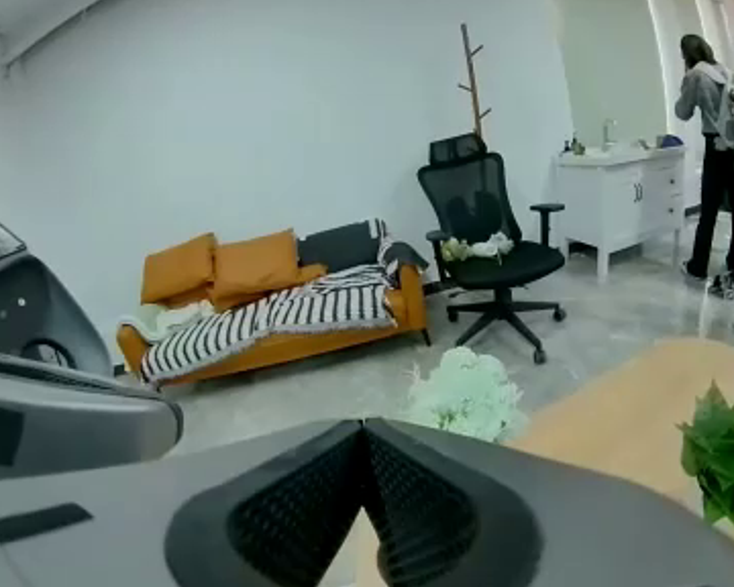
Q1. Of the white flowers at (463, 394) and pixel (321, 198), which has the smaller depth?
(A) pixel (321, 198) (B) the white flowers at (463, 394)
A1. (B)

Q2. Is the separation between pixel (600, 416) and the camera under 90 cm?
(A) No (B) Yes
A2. (B)

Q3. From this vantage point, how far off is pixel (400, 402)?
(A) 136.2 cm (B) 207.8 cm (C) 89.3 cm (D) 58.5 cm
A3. (A)

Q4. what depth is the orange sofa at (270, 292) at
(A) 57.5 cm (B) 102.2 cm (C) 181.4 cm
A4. (C)

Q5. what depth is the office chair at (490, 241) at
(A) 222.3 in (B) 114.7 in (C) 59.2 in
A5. (C)

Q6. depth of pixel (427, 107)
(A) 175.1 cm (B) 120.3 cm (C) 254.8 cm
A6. (A)

